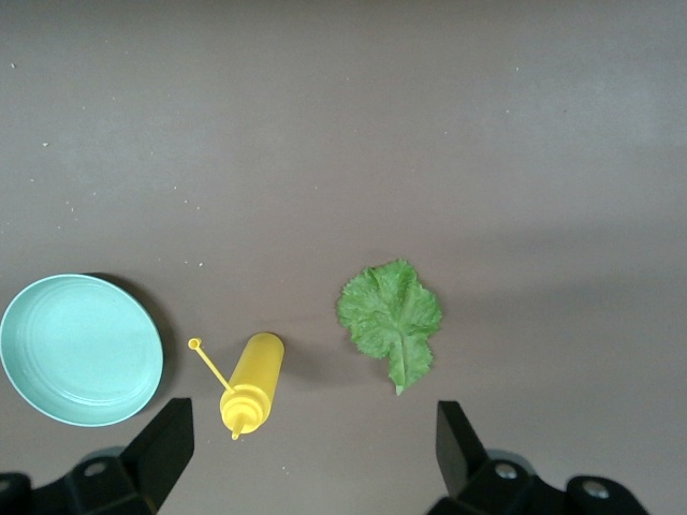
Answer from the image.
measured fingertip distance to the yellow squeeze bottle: 23.8 cm
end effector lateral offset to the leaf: Right by 6.7 cm
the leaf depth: 50.4 cm
